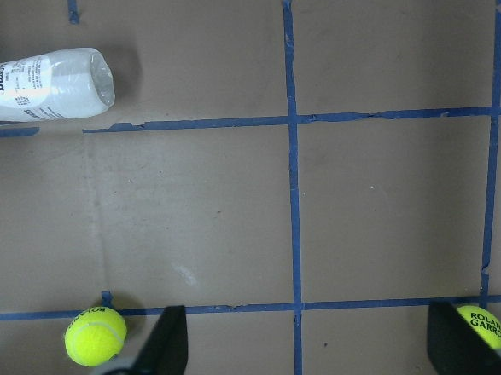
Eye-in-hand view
Prompt: What lateral offset do the fingertips have to make up to be aligned with the tennis ball at (96,334)?
[A] 21.9 centimetres left
[B] 21.9 centimetres right
Response: [A]

Prompt: If I want the jaws centered on the tennis ball at (96,334) vertically in the wrist view, how far up or down do I go?
[A] 15.7 centimetres up
[B] 15.7 centimetres down
Response: [B]

Prompt: how much further forward from the gripper tips to the tennis ball at (96,334)
[A] 28.0 centimetres
[B] 41.5 centimetres
Response: [A]

